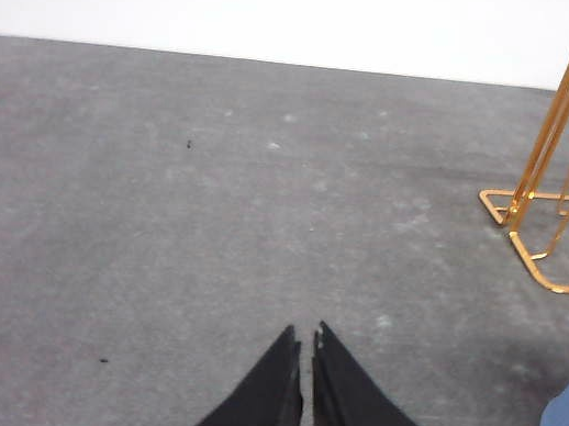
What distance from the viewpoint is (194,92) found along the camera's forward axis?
0.572 meters

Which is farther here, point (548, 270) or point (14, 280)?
point (548, 270)

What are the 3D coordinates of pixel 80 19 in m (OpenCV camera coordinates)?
(-0.265, -0.253, 0.672)

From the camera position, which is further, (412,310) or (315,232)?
(315,232)

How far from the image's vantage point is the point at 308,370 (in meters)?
0.115

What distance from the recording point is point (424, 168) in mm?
465

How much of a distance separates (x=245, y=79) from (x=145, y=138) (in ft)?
0.683

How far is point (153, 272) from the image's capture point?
1.011ft

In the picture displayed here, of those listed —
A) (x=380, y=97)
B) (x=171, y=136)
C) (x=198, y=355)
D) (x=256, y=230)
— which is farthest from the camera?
(x=380, y=97)

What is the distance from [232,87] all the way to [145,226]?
0.982 feet

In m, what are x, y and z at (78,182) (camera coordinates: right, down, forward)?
(-0.155, -0.023, 0.387)

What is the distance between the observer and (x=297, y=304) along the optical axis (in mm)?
295

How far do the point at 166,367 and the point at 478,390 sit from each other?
159 millimetres

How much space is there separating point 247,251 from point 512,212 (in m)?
0.204

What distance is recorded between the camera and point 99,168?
1.338 feet

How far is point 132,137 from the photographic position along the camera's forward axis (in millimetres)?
459

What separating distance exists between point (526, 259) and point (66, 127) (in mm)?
402

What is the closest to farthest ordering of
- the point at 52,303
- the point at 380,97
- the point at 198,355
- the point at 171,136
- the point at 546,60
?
the point at 198,355 < the point at 52,303 < the point at 171,136 < the point at 380,97 < the point at 546,60

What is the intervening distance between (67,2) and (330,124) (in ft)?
1.285

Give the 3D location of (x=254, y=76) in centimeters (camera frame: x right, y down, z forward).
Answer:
(-3.8, -17.5, 64.3)

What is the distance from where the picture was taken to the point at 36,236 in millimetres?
328

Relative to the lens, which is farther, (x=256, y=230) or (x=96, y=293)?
(x=256, y=230)

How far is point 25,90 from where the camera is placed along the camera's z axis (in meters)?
0.527
